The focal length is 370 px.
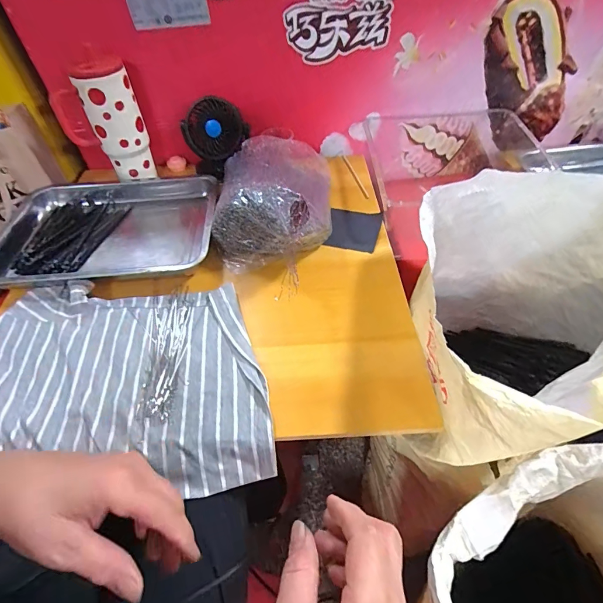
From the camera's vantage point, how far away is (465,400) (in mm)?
352

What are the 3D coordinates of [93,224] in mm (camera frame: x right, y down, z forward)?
(-368, -137, 660)

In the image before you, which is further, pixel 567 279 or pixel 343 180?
pixel 343 180

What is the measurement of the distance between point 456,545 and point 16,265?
682mm

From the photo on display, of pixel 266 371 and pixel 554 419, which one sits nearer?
pixel 554 419

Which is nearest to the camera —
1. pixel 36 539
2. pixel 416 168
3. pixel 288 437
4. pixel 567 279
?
pixel 36 539

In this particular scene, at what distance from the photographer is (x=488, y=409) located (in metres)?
0.338

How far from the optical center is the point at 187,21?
25.24 inches

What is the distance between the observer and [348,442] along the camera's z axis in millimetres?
926

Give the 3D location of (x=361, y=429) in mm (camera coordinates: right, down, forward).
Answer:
(68, 143, 419)

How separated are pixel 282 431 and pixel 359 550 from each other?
21.3 centimetres

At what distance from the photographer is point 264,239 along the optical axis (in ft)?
1.848

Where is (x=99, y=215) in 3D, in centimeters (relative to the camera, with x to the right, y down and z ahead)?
(-36.6, -15.6, 67.9)

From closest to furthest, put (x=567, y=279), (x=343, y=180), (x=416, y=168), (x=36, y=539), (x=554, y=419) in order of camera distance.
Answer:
(x=36, y=539) → (x=554, y=419) → (x=567, y=279) → (x=343, y=180) → (x=416, y=168)

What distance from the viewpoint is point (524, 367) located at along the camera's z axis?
2.076 feet

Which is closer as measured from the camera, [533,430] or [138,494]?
[138,494]

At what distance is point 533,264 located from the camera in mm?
629

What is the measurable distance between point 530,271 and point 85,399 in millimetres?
699

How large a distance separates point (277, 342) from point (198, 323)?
116 millimetres

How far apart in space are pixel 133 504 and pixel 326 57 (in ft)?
2.381

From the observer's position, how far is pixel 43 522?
0.231 meters

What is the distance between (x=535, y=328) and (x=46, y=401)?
0.804 m

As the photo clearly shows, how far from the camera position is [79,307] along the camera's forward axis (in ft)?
1.727
